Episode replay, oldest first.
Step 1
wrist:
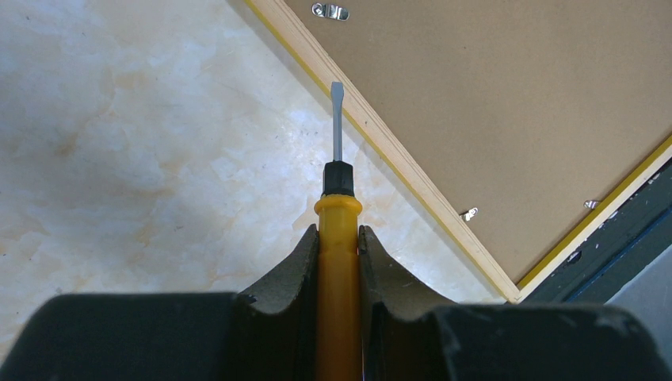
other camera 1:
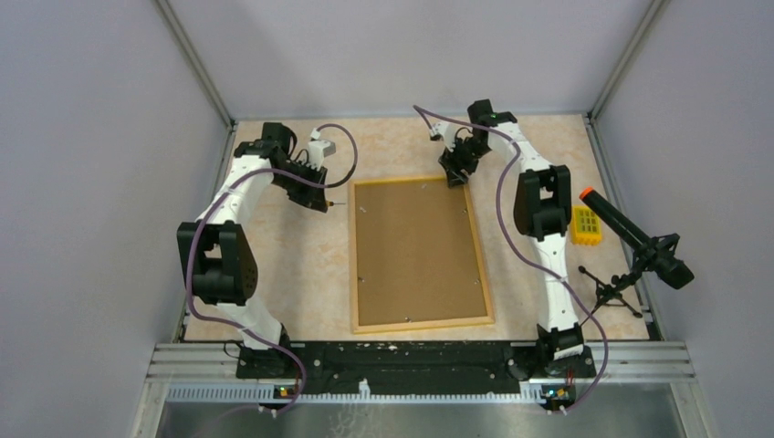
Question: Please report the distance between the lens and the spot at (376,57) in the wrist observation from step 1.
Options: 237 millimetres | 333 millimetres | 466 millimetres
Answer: 237 millimetres

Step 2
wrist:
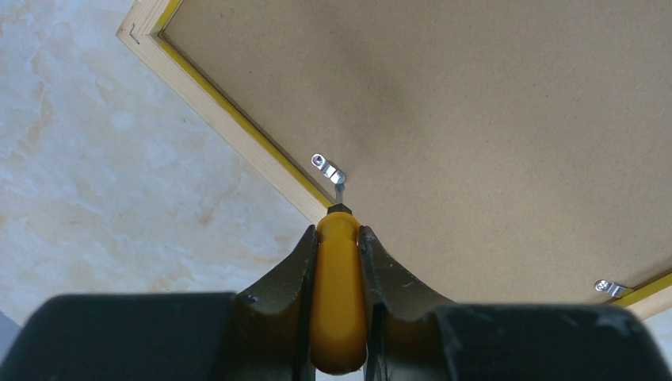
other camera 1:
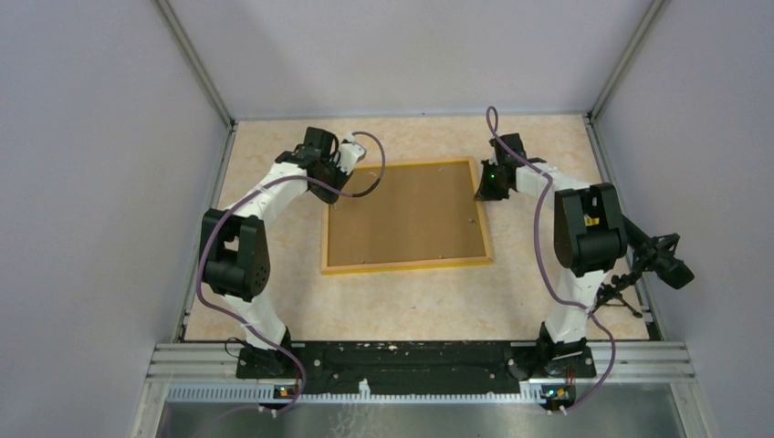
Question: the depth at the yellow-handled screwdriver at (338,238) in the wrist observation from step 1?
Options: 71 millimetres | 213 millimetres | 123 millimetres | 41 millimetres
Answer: 123 millimetres

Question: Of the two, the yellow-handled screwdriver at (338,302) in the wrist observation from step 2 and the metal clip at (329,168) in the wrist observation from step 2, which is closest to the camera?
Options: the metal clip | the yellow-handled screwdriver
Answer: the yellow-handled screwdriver

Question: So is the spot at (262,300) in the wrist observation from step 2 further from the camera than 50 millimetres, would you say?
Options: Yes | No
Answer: Yes

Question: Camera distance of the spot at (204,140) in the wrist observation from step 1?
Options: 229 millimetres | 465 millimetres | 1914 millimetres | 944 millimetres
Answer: 229 millimetres

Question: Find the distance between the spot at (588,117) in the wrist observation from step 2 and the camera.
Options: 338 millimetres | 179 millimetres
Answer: 179 millimetres

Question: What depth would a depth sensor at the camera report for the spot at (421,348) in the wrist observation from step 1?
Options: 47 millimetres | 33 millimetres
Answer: 47 millimetres

